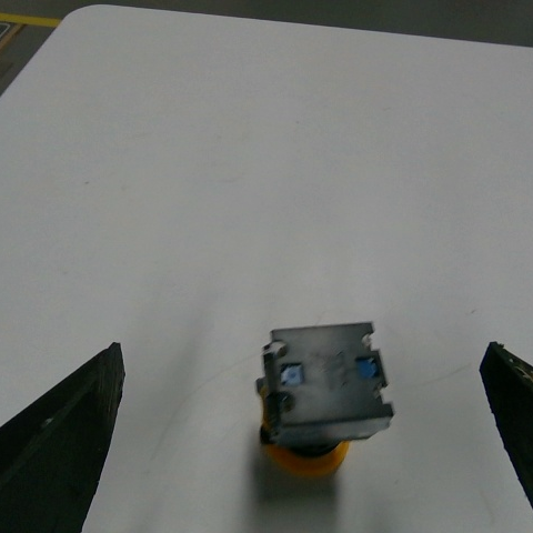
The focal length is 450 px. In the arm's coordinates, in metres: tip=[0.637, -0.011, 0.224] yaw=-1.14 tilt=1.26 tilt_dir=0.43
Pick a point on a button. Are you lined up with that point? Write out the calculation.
Button: at (327, 393)
Going straight down, the gripper lands at: (298, 389)
Offset right in the image ≈ 0.007 m
Offset up in the image ≈ -0.001 m
Image right, in the arm's axes = (cos(yaw), sin(yaw)) = (cos(-1.14), sin(-1.14)) = (0.418, -0.909)
Image up, in the arm's axes = (-sin(yaw), cos(yaw)) = (0.909, 0.418)
Move = offset right × image right + offset up × image up = 0.007 × (0.418, -0.909) + (-0.001) × (0.909, 0.418) = (0.002, -0.007) m
Goal = tip + move = (0.637, -0.011) + (0.002, -0.007) = (0.639, -0.018) m
Length of the move = √(0.002² + (-0.007)²) = 0.007 m
Lined up (within 0.02 m)? 0.007 < 0.02, so yes
